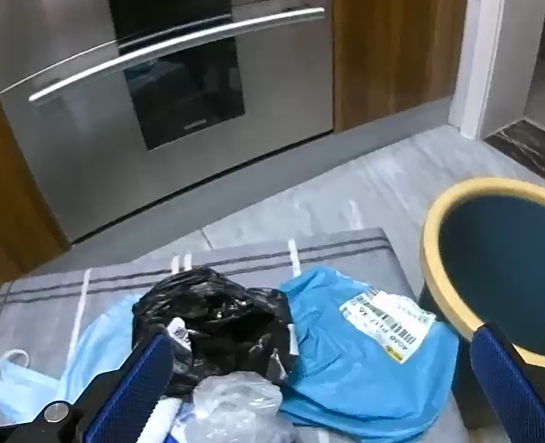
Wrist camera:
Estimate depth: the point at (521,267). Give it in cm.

42.4 centimetres

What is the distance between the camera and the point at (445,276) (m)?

0.291 metres

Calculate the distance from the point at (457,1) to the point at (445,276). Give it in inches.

31.5 inches

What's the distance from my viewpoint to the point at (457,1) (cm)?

72.6 centimetres

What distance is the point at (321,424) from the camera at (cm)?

24.6 centimetres

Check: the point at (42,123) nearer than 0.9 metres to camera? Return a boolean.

true

